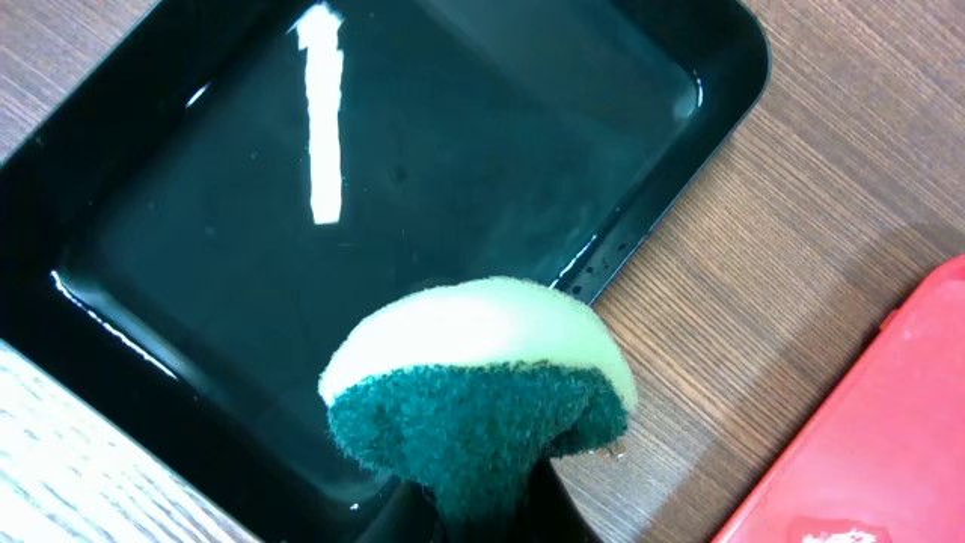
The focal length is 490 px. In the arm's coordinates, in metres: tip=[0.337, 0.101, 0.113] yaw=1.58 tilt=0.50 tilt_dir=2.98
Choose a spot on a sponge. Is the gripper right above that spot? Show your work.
Sponge: at (477, 382)
Going straight down, the gripper lands at: (454, 358)
Offset right in the image ≈ -0.004 m
Offset up in the image ≈ 0.019 m (as if seen from straight overhead; perspective puts the point's pixel below the landing spot)
Image right, in the arm's axes = (cos(yaw), sin(yaw)) = (cos(1.58), sin(1.58)) = (-0.009, 1.000)
Image up, in the arm's axes = (-sin(yaw), cos(yaw)) = (-1.000, -0.009)
Move = offset right × image right + offset up × image up = -0.004 × (-0.009, 1.000) + 0.019 × (-1.000, -0.009) = (-0.019, -0.004) m
Target = tip + move = (0.337, 0.101) + (-0.019, -0.004) = (0.318, 0.097) m
Distance to move = √((-0.019)² + (-0.004)²) = 0.019 m
Lined up (within 0.02 m)? 0.019 < 0.02, so yes
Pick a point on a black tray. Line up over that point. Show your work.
Black tray: at (537, 113)
Going straight down, the gripper lands at: (454, 358)
Offset right in the image ≈ 0.036 m
Offset up in the image ≈ 0.111 m
Image right, in the arm's axes = (cos(yaw), sin(yaw)) = (cos(1.58), sin(1.58)) = (-0.009, 1.000)
Image up, in the arm's axes = (-sin(yaw), cos(yaw)) = (-1.000, -0.009)
Move = offset right × image right + offset up × image up = 0.036 × (-0.009, 1.000) + 0.111 × (-1.000, -0.009) = (-0.111, 0.035) m
Target = tip + move = (0.337, 0.101) + (-0.111, 0.035) = (0.226, 0.136) m
Distance to move = √((-0.111)² + 0.035²) = 0.116 m
Already lined up (within 0.02 m)? 0.116 ≥ 0.02, so no
